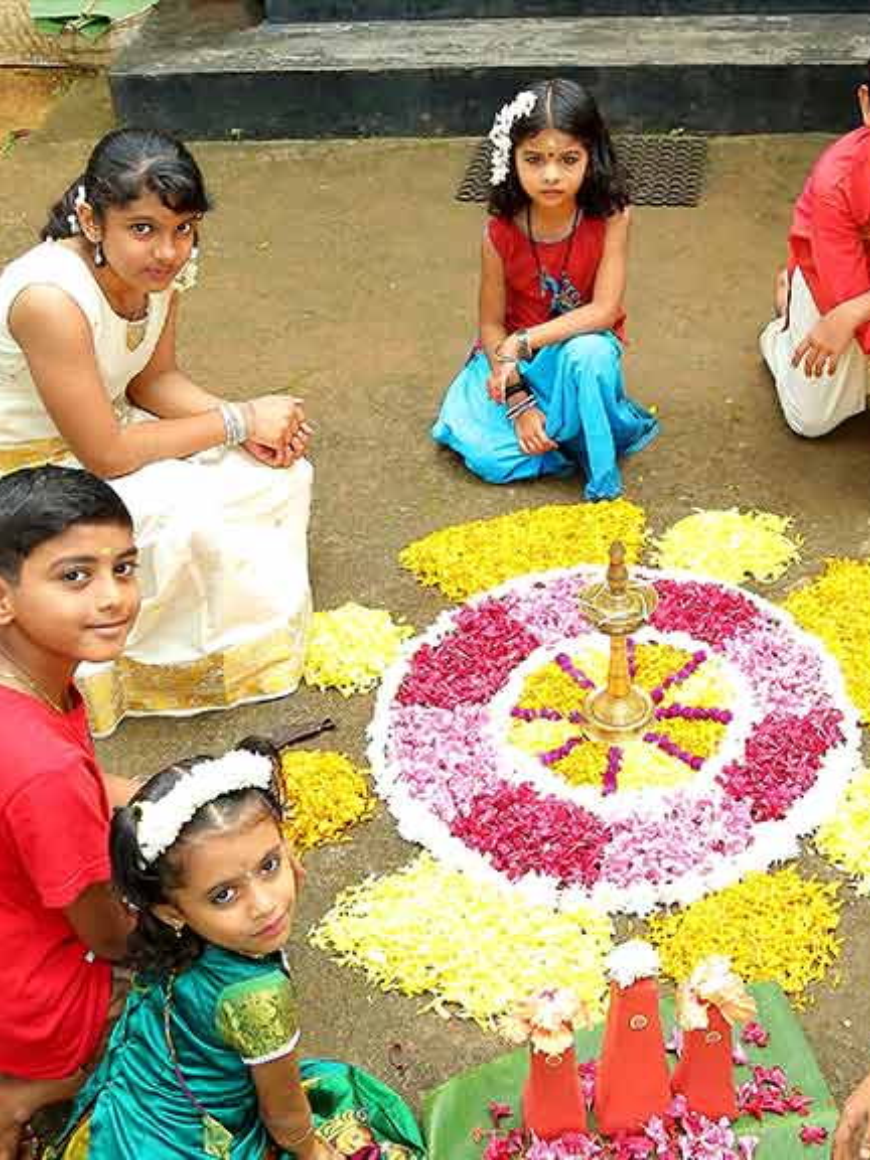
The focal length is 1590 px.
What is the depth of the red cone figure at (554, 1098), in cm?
323.4
